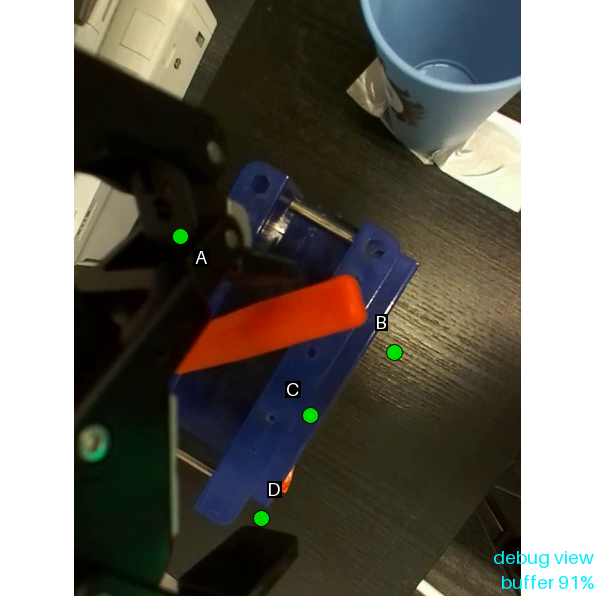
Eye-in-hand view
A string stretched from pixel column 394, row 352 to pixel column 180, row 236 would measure 23 cm.
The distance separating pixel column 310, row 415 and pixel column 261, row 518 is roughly 12 cm.
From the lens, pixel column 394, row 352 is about 31 cm away.
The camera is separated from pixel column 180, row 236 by 11 cm.
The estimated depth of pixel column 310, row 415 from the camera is 26 cm.
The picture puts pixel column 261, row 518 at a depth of 33 cm.
